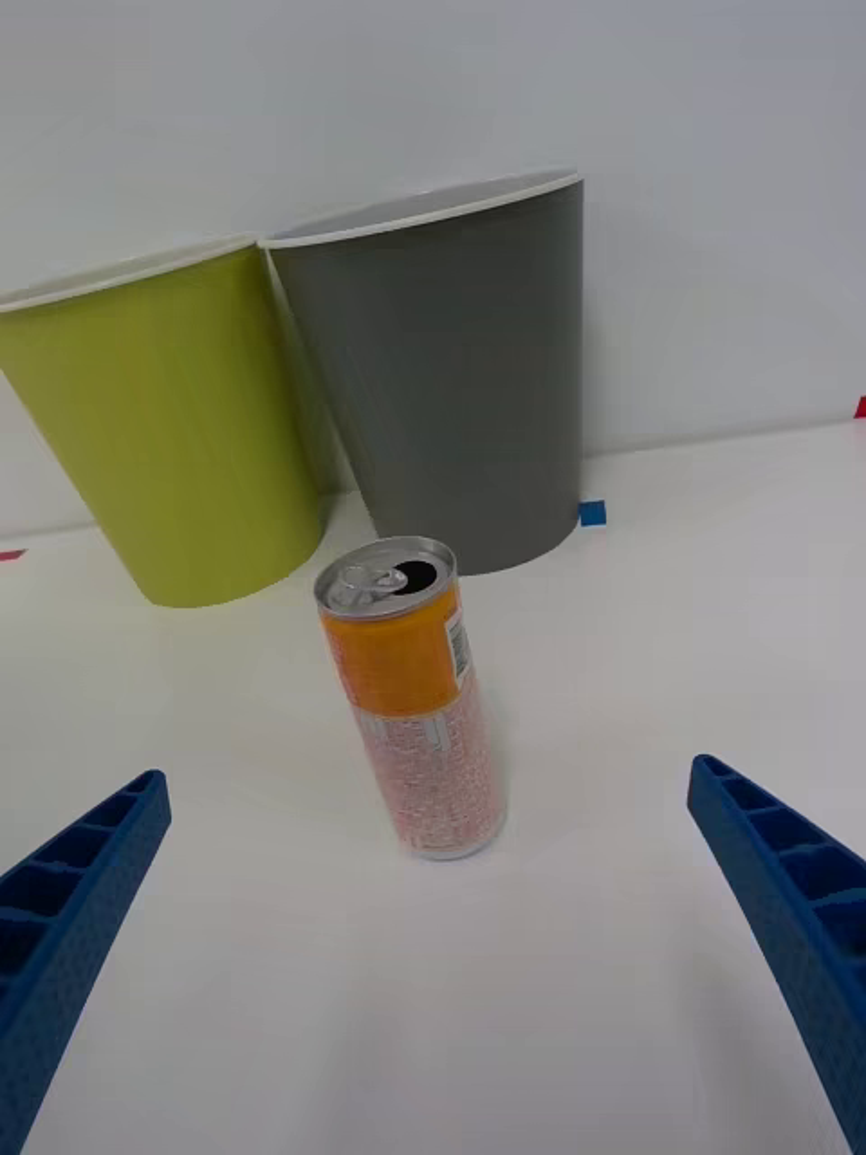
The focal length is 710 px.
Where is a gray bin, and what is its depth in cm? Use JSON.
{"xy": [471, 370], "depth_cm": 41.1}
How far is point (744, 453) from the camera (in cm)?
57.2
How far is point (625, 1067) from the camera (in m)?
0.224
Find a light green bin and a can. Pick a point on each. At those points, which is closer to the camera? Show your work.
Light green bin: at (170, 426), depth ~ 45.2 cm
Can: at (412, 693), depth ~ 25.1 cm
Compare the depths: 25.1 < 45.2
Closer: can
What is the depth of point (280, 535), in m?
0.533
